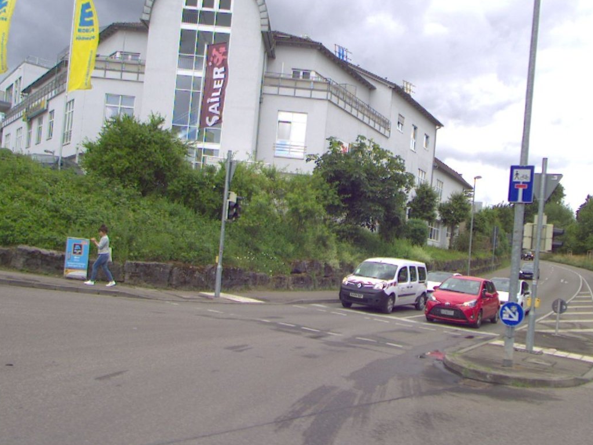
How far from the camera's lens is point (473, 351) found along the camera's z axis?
464 inches

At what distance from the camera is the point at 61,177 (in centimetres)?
2027

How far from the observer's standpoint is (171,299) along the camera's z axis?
15851mm

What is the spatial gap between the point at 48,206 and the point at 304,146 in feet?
71.8

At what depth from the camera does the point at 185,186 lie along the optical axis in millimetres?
22335

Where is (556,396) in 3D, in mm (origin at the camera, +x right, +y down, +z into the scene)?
(3896, 2506, 8256)

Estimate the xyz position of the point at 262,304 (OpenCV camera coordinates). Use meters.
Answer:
(-1.00, 2.41, 17.34)

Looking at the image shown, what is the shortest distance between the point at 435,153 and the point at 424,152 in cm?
298

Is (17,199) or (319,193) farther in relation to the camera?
(319,193)

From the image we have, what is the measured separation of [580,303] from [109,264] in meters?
26.7

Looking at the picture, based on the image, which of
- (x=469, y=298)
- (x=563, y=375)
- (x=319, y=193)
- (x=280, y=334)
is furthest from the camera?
(x=319, y=193)

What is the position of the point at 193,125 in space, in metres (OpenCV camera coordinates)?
(-6.32, -5.72, 36.17)

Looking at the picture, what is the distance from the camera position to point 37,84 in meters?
59.0

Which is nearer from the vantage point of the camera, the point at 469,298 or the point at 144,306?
the point at 144,306

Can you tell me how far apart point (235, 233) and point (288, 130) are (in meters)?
17.6

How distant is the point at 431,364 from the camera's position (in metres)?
9.94

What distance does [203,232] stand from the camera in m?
20.8

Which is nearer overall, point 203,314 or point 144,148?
point 203,314

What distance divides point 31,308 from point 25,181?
31.9ft

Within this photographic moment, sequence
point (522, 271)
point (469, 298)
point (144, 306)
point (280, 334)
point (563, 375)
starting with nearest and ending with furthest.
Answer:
point (563, 375) < point (280, 334) < point (144, 306) < point (469, 298) < point (522, 271)

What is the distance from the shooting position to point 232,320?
12833 mm

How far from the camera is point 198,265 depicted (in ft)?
63.4

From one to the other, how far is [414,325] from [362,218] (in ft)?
57.7
